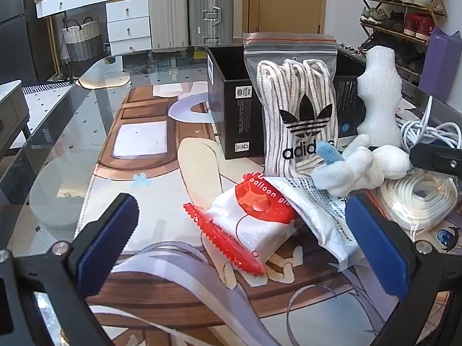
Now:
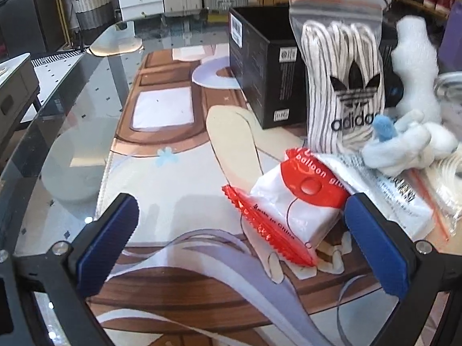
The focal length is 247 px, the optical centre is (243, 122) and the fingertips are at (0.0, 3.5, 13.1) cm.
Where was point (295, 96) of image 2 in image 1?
[254, 129]
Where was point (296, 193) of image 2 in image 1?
[247, 210]
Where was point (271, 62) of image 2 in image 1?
[228, 99]
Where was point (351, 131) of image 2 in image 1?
[304, 159]
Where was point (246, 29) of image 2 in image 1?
[215, 67]
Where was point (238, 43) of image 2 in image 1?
[211, 81]
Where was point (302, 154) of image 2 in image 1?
[255, 177]
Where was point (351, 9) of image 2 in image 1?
[305, 46]
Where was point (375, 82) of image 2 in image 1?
[327, 113]
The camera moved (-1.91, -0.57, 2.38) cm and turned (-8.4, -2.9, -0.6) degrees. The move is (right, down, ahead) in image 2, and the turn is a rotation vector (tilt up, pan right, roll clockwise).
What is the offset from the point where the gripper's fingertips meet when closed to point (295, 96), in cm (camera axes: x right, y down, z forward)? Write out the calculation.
Match in image 1: (254, 129)
Lens distortion: small
Without the rotation = (254, 129) rotated by (8.4, 2.9, 0.6) degrees = (267, 93)
Shift in x = 267 − 295 = -28 px
Pixels from centre = 267 − 243 = 24 px
Depth = (focal length × move right − pixels from centre × move ahead) / shift = (247 × (-1.91) − 24 × 2.38) / (-28) = (-471.77 − 57.12) / (-28) = -528.89 / (-28) = 18.9 cm
Right of the camera = (x − centre x) × depth / focal length = (295 − 243) × 18.9 / 247 = 4.0 cm
Down from the camera = (y − centre y) × depth / focal length = (96 − 122) × 18.9 / 247 = -2.0 cm
From the fingertips = (right, down, depth) − fingertips = (4.0, -2.0, 18.9) − (0.0, 3.5, 13.1) = (4.0, -5.5, 5.8) cm
Between the fingers? no
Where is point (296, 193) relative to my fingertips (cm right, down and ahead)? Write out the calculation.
Match in image 1: (247, 210)
Lens distortion: small
Without the rotation = (247, 210) rotated by (8.4, 2.9, 0.6) degrees = (258, 171)
Shift in x = 258 − 296 = -38 px
Pixels from centre = 258 − 243 = 15 px
Depth = (focal length × move right − pixels from centre × move ahead) / shift = (247 × (-1.91) − 15 × 2.38) / (-38) = (-471.77 − 35.7) / (-38) = -507.47 / (-38) = 13.4 cm
Right of the camera ≈ 3.0 cm
Down from the camera ≈ 4.0 cm
From the fingertips = (right, down, depth) − fingertips = (3.0, 4.0, 13.4) − (0.0, 3.5, 13.1) = (3.0, 0.5, 0.3) cm
Between the fingers? maybe
